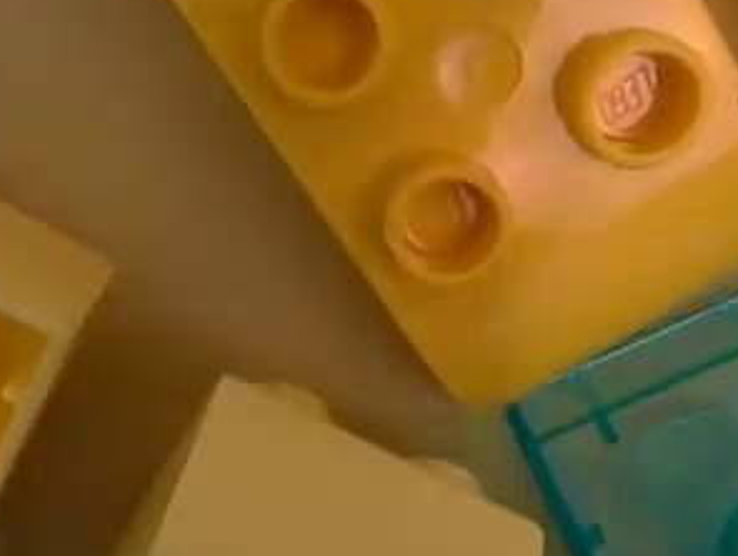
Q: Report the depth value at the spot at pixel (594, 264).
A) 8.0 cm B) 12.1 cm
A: A
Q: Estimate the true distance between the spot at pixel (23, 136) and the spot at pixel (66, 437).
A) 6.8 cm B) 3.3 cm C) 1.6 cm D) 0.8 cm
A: B
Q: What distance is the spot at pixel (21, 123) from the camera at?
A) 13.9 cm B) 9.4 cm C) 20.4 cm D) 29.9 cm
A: B
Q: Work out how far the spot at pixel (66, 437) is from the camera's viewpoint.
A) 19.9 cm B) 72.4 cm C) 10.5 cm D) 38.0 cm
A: C
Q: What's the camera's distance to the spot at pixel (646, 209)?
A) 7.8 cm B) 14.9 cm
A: A
